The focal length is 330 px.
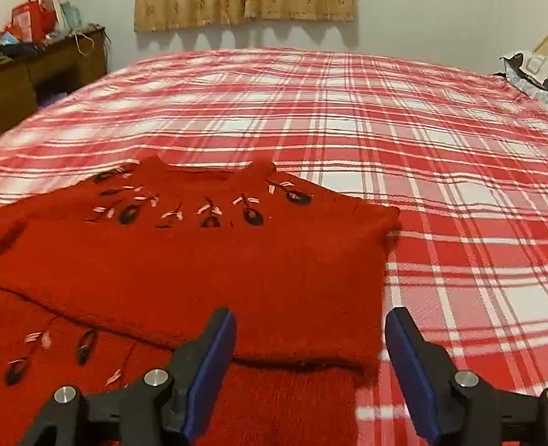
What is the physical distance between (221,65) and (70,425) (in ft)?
3.466

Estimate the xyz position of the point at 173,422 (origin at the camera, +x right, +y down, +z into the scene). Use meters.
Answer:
(-0.025, 0.046, 0.063)

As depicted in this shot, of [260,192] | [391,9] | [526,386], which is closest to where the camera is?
[526,386]

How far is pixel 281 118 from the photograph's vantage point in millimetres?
529

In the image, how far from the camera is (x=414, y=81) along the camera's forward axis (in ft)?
2.599

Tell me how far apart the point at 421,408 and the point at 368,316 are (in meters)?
0.135

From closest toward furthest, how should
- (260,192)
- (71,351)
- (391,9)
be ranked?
(71,351)
(260,192)
(391,9)

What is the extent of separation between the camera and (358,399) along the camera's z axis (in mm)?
168

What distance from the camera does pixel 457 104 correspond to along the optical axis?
0.632 meters

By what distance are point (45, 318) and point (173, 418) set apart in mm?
218

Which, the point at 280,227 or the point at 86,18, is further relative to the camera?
the point at 86,18

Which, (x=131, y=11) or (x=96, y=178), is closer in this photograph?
(x=96, y=178)

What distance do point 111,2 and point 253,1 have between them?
3.976ft

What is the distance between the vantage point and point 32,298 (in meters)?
0.216

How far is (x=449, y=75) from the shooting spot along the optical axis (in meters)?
0.929

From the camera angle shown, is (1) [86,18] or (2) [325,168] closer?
(2) [325,168]

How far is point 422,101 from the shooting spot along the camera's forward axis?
635 mm

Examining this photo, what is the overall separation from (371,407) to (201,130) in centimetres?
45.7

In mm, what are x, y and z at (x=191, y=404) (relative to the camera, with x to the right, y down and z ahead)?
(-21, 44, 69)

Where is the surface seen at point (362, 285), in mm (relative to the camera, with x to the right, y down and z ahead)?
(60, 43, 217)

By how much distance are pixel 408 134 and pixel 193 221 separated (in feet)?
1.201

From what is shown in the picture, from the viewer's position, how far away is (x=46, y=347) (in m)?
0.188

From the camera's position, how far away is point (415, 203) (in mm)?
328
